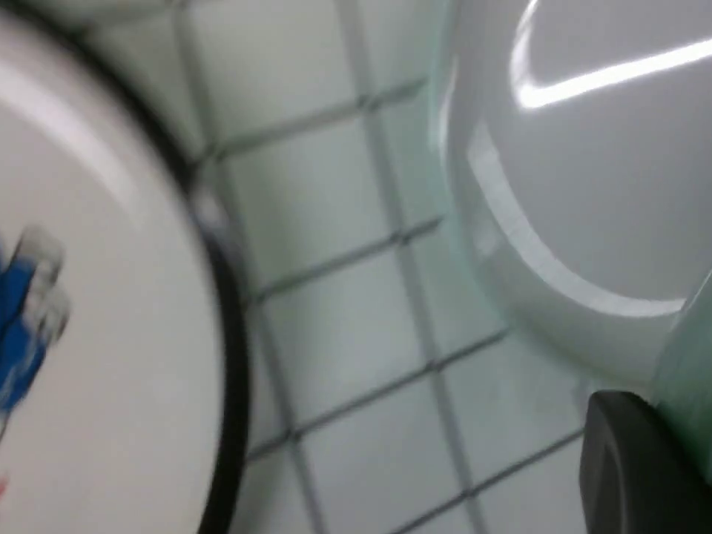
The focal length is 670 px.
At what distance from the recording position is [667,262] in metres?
0.229

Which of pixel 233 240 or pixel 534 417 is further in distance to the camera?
pixel 534 417

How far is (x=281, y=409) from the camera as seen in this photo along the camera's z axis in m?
0.200

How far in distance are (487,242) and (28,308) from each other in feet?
0.438

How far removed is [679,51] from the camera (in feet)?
0.736

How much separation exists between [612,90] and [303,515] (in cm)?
16.7

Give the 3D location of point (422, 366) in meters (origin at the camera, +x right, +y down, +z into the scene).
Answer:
(0.021, 0.032, 0.212)

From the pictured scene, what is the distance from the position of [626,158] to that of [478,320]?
0.243 ft

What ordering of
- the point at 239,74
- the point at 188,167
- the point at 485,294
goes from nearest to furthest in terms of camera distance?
the point at 188,167 → the point at 239,74 → the point at 485,294

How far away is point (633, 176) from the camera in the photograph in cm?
22.2

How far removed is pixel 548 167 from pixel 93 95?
0.442ft

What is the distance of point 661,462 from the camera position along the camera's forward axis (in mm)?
91

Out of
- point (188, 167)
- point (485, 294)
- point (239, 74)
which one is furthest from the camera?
point (485, 294)

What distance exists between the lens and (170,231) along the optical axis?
0.584 feet

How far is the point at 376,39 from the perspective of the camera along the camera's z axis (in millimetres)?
206

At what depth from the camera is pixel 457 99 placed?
20.3 centimetres

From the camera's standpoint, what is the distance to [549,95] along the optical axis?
212mm

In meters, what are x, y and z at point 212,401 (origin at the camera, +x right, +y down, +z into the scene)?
(-0.038, 0.036, 0.180)

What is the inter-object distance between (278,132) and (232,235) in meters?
0.033

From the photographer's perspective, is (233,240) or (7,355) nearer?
(7,355)

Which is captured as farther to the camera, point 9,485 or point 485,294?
point 485,294

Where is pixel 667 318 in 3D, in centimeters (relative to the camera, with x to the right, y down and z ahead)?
(10.8, 1.8, 22.8)

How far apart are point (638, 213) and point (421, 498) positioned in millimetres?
119
